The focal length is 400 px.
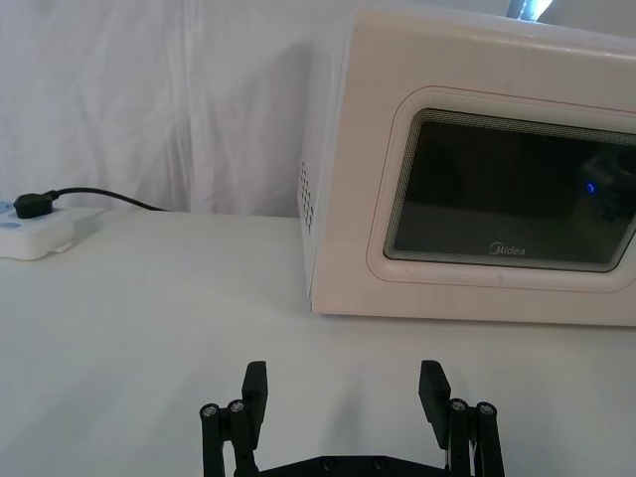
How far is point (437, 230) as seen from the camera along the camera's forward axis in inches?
12.88

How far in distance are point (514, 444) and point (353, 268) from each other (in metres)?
0.168

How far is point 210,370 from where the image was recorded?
29.6cm

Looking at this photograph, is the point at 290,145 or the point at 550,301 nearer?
the point at 550,301

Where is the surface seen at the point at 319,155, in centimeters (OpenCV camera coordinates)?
(-0.2, -6.9, 33.1)

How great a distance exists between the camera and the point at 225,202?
0.623m

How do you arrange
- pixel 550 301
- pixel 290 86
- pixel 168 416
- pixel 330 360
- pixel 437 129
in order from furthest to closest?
pixel 290 86
pixel 550 301
pixel 330 360
pixel 437 129
pixel 168 416

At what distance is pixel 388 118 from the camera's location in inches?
10.73

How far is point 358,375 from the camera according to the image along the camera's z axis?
1.006 ft

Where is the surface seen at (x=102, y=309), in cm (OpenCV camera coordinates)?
(-19.3, 6.3, 34.5)

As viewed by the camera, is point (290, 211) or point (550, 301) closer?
point (550, 301)

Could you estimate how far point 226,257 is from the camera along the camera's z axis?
45.1 centimetres

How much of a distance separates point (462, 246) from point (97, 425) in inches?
11.74

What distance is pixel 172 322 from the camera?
34.0cm

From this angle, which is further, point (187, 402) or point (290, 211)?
point (290, 211)

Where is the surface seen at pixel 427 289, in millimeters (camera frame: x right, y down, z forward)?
(94, 46, 348)

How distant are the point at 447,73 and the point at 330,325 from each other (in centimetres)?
22.6

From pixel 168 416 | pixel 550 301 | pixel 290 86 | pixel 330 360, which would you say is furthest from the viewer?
pixel 290 86

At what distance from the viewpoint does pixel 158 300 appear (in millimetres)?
365

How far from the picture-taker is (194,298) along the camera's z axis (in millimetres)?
375

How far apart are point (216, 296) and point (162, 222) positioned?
0.621 ft

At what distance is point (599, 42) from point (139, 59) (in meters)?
0.509

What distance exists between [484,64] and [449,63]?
0.080 ft
